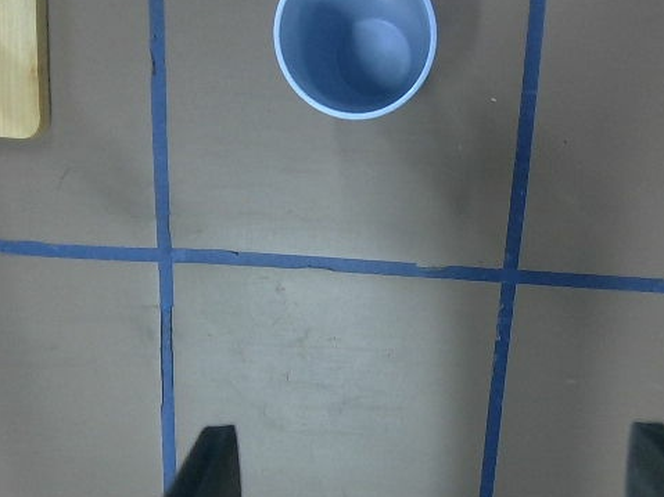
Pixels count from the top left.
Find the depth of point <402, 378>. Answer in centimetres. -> 44.8 centimetres
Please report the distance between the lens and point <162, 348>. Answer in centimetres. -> 46.8 centimetres
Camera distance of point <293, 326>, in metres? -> 0.453 metres
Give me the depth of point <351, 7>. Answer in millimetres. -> 391 millimetres
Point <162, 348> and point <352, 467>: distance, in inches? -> 6.4 inches
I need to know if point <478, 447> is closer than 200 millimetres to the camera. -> nope
